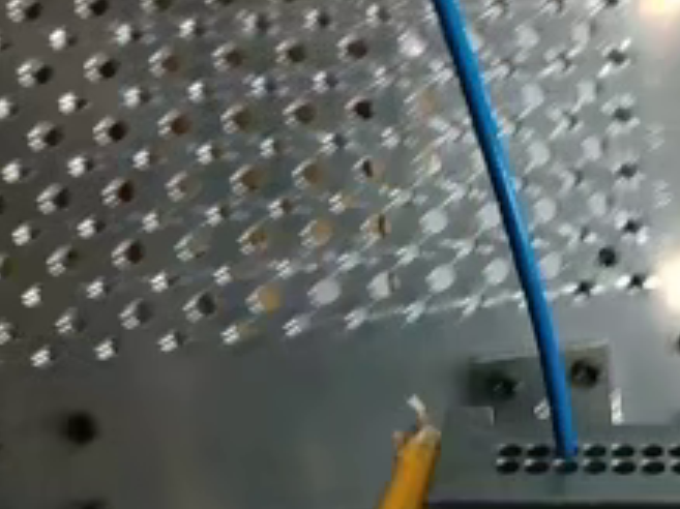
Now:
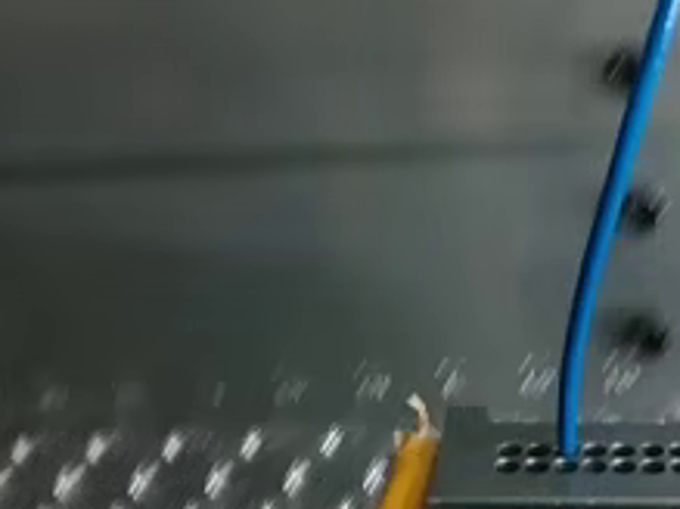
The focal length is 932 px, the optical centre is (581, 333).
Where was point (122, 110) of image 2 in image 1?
out of view
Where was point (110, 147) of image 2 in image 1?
out of view
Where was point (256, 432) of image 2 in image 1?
out of view
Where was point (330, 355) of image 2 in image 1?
out of view
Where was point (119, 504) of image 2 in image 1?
out of view
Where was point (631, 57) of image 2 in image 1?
out of view
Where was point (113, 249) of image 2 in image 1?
out of view
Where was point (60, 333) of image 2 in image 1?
out of view
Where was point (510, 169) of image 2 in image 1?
out of view
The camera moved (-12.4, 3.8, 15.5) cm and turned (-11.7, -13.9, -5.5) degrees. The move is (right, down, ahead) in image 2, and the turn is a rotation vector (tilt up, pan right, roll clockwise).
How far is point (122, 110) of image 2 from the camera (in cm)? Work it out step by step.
In image 1: out of view, so can't triangulate
Depth by eye ~ 20.8 cm
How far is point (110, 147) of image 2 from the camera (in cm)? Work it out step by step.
In image 1: out of view, so can't triangulate
Depth by eye ~ 21.1 cm
